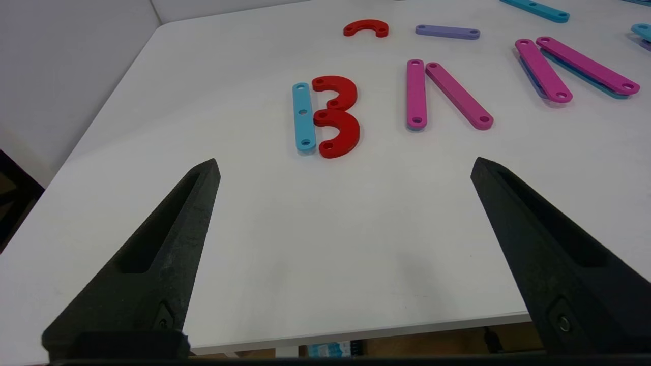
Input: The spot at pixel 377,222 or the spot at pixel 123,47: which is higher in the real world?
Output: It's the spot at pixel 123,47.
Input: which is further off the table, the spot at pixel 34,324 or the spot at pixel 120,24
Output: The spot at pixel 120,24 is higher.
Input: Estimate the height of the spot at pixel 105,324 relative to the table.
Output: Its height is 15.8 centimetres.
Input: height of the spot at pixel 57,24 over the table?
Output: It's 10.0 centimetres up.
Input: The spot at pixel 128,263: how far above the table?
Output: Its height is 15.3 centimetres.
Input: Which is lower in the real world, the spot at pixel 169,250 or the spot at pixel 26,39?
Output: It's the spot at pixel 26,39.
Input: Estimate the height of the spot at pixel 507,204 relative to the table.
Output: It's 13.4 centimetres up.
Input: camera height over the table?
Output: The camera is at 21.8 centimetres.
